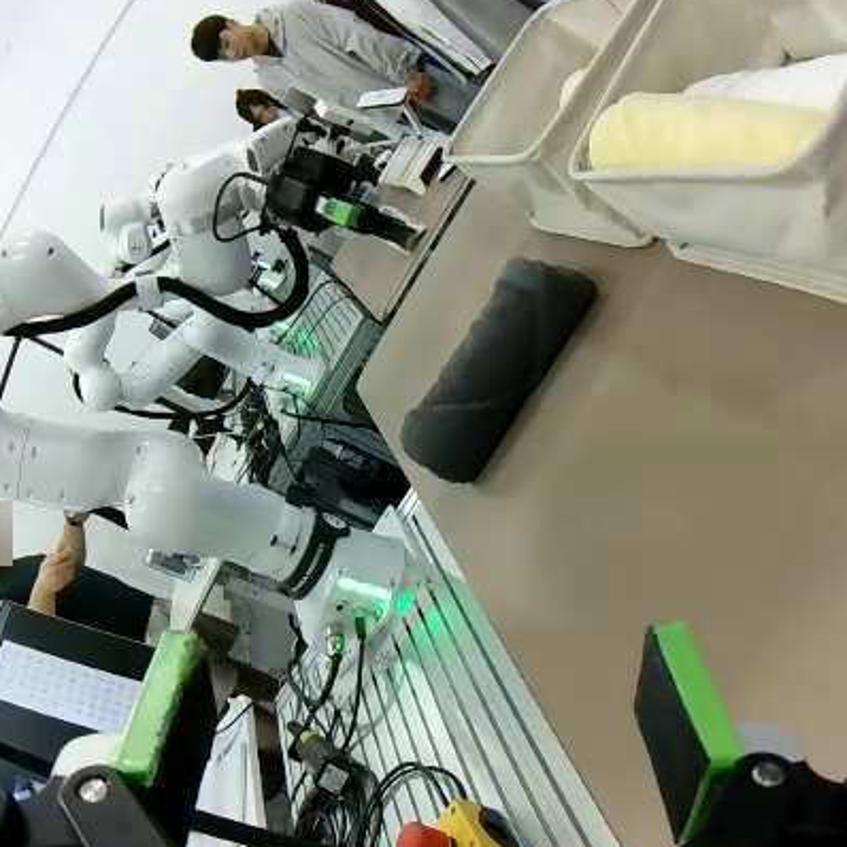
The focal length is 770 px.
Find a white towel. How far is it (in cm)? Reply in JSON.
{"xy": [784, 79], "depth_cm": 42.4}
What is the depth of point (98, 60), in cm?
432.0
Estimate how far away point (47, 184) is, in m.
4.31
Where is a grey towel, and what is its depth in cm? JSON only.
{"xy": [501, 367], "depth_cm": 66.2}
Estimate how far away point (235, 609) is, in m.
2.32
